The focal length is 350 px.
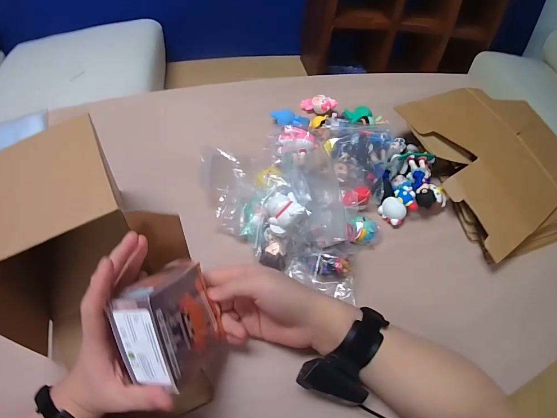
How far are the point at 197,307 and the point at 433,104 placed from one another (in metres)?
0.502

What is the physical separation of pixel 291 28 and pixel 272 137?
1559mm

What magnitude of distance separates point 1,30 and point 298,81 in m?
1.986

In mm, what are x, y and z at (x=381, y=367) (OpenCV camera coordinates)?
(101, 155, 301)

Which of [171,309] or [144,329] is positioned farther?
[171,309]

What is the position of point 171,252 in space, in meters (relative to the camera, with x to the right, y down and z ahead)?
(-0.107, 0.045, 0.337)

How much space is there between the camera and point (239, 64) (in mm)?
1876

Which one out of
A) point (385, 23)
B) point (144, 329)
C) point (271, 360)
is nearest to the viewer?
point (144, 329)

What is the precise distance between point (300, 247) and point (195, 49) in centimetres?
173.2

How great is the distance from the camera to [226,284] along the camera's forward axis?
0.326m

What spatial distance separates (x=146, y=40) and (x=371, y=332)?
160.5cm

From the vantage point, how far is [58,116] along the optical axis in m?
0.518

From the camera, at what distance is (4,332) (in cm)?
23.9

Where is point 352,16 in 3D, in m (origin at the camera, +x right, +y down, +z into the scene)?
(0.389, -0.969, 1.533)

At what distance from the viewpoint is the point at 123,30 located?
144.3 centimetres

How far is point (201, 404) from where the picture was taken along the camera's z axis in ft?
1.053

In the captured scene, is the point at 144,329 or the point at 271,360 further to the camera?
the point at 271,360

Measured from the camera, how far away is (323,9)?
1.510 meters

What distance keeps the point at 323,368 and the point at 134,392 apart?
0.174 m

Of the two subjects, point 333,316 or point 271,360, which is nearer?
point 333,316

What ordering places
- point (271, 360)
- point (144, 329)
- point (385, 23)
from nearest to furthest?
point (144, 329) < point (271, 360) < point (385, 23)

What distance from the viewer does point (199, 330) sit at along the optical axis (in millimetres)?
282

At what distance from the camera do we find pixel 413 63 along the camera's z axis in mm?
1726
